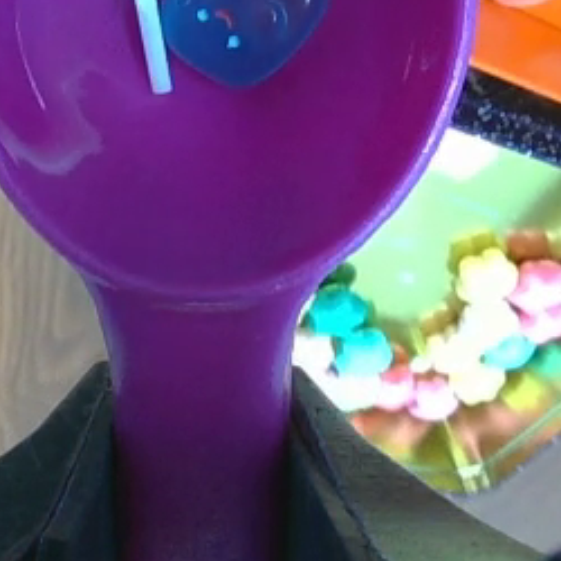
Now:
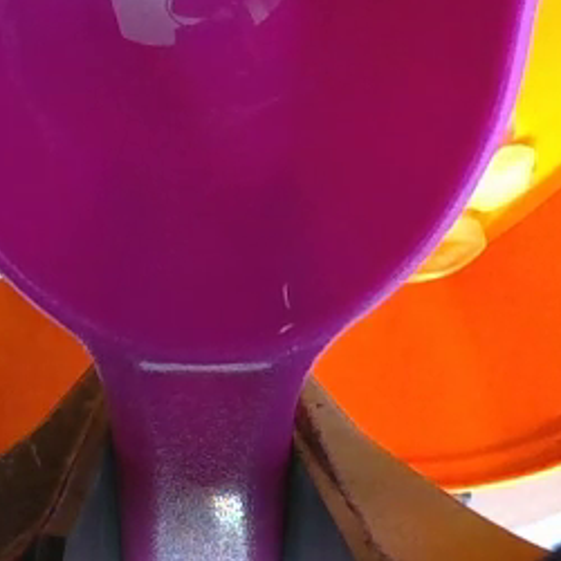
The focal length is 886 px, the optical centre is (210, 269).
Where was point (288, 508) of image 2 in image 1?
on the gripper
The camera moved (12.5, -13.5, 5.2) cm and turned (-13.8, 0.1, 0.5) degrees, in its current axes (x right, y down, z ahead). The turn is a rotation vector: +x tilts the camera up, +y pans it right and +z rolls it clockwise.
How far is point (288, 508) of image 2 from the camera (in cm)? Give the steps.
Match in image 1: it moves with the camera, so can't triangulate
Depth ≈ 11.3 cm
